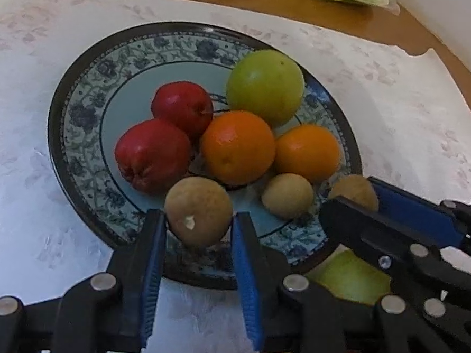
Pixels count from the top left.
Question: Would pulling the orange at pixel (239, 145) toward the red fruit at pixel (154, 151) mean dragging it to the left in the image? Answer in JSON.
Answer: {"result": "yes"}

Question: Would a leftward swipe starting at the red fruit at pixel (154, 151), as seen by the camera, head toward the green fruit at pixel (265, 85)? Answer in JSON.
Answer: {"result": "no"}

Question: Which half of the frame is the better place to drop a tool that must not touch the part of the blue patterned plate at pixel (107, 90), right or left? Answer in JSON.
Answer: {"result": "right"}

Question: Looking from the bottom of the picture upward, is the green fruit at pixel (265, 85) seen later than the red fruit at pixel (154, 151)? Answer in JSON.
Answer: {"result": "yes"}

